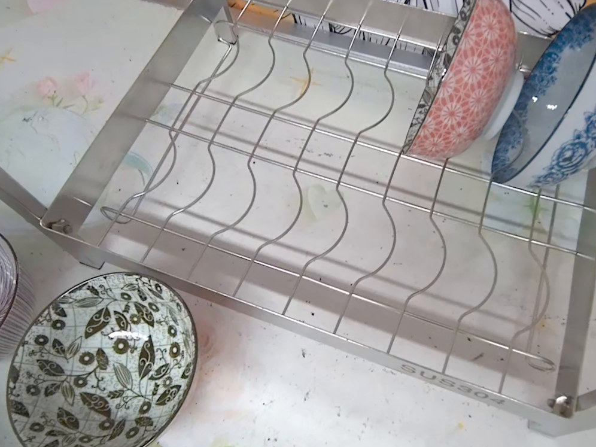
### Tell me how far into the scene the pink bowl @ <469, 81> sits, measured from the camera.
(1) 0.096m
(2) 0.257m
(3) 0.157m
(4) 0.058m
(2) 0.257m

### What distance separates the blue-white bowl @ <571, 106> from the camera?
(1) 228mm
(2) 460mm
(1) 228mm

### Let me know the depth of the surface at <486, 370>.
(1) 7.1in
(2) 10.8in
(2) 10.8in

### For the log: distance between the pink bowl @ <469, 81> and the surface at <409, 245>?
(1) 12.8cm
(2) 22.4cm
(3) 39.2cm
(1) 12.8cm

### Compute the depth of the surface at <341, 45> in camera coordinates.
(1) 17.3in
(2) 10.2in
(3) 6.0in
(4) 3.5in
(1) 17.3in

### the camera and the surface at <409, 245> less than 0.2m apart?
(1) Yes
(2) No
(2) No

